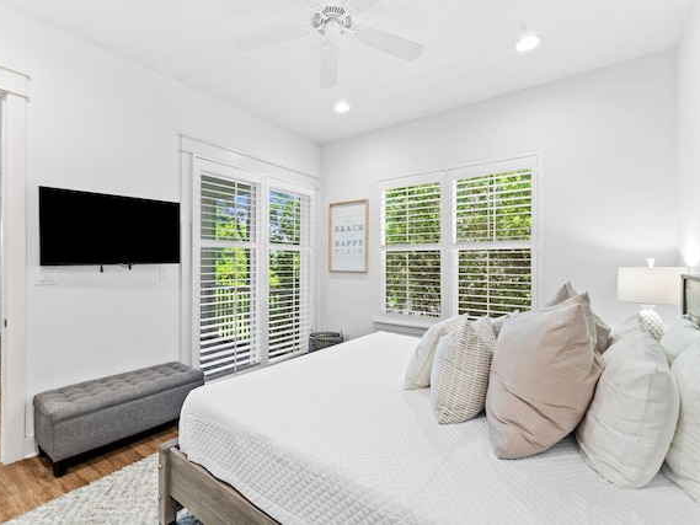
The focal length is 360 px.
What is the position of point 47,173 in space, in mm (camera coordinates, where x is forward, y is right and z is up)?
(2268, -1968, 575)

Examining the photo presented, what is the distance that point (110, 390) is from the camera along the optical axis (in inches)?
91.2

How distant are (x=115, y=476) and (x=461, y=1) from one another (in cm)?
343

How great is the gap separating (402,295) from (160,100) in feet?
9.45

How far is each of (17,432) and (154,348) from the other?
36.1 inches

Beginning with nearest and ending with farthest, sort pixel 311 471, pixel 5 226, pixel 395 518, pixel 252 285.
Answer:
1. pixel 395 518
2. pixel 311 471
3. pixel 5 226
4. pixel 252 285

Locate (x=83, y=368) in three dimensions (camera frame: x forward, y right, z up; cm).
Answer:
(244, -186, -74)

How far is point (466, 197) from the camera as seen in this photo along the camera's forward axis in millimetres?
3459

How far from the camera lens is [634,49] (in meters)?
2.62

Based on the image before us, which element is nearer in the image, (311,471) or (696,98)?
(311,471)

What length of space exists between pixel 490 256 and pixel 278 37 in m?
2.47

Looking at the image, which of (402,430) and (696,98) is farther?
(696,98)

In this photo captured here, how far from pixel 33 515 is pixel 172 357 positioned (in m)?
1.36

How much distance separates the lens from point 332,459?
1.15m

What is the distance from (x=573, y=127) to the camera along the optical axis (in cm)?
296

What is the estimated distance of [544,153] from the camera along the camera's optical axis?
308cm

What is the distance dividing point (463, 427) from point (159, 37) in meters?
2.97

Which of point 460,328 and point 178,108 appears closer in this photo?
point 460,328

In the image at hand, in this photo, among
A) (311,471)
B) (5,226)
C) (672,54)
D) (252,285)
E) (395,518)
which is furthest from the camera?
(252,285)

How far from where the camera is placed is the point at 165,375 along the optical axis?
262 centimetres

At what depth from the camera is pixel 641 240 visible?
107 inches

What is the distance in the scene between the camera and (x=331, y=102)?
3411mm

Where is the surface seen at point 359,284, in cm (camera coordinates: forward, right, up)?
(418, 11, -26)
